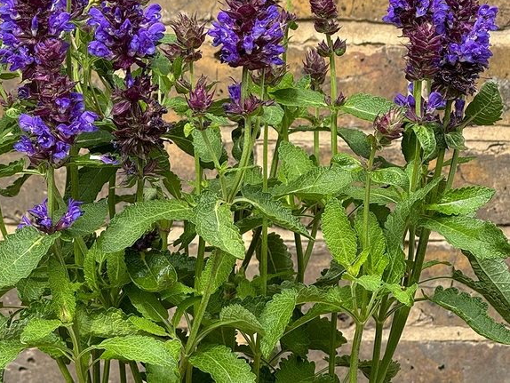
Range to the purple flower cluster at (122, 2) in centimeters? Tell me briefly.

Around 65.2cm.

